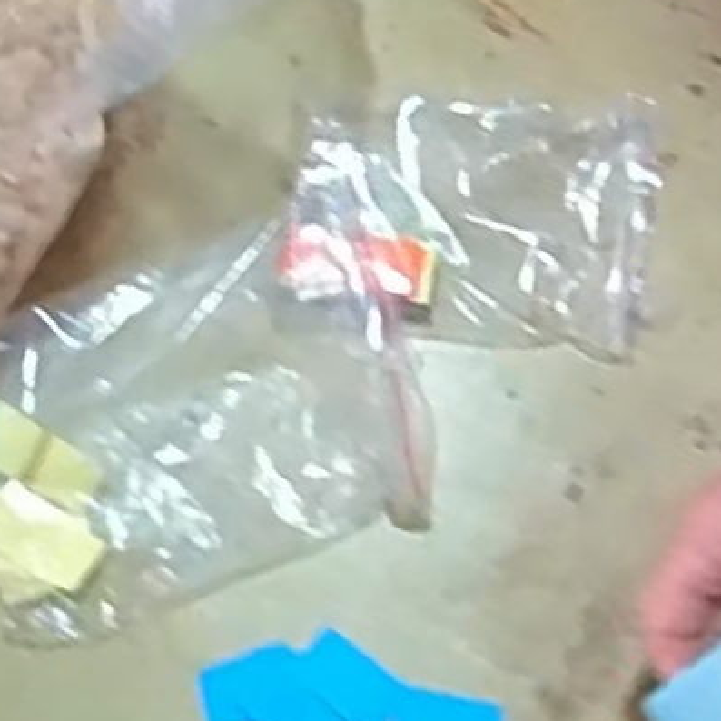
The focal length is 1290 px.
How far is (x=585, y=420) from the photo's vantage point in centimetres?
60.9

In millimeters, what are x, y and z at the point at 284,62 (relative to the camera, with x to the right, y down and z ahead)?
(-39, -153, 656)

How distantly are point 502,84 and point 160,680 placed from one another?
1.083 feet

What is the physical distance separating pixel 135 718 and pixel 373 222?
0.25 metres

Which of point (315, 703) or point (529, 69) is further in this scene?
point (529, 69)

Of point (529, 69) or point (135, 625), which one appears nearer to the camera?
point (135, 625)

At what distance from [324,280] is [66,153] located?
0.13 metres

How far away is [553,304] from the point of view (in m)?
0.62

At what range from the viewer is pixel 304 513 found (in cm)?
59.7

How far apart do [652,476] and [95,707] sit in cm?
26.8

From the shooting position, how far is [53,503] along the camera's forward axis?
58.8cm

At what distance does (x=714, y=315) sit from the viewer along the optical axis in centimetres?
62.3

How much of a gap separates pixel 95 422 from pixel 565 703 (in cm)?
23.7

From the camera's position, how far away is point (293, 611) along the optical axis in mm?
590

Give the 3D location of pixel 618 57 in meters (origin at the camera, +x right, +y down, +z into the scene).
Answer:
(0.128, -0.152, 0.656)

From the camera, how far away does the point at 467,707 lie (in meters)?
0.58

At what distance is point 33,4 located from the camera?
2.031 ft

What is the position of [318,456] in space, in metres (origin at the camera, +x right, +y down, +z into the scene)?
(-0.020, 0.043, 0.602)

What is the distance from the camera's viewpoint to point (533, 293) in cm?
61.9

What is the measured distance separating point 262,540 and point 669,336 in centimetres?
20.8

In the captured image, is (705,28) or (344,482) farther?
(705,28)
